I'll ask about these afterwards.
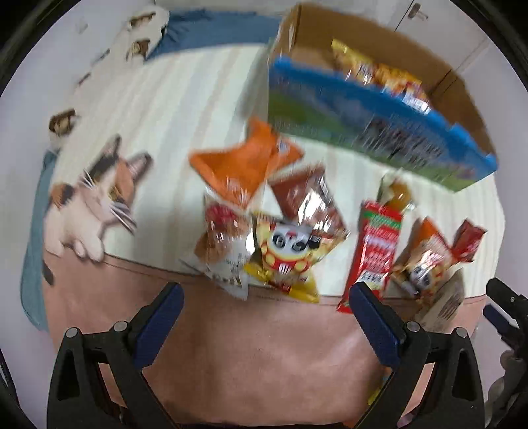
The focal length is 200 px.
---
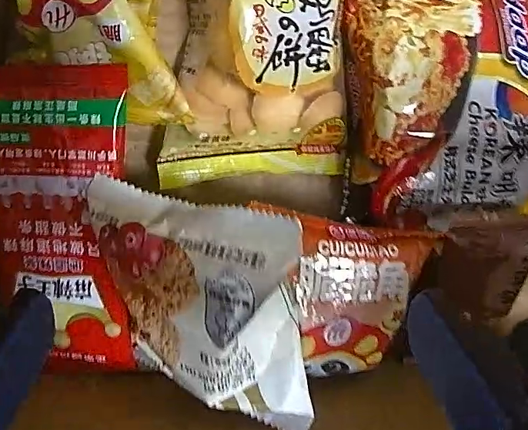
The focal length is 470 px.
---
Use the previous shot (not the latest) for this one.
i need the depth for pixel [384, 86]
0.213 m or so.
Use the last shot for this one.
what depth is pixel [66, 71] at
Close to 0.146 m.
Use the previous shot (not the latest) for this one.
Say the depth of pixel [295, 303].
About 0.191 m from the camera.
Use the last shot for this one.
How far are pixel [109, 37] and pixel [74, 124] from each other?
Estimated: 0.033 m.
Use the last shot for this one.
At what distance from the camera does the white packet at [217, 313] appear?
I'd estimate 0.140 m.
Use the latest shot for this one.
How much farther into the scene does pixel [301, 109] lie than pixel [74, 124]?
by 0.033 m
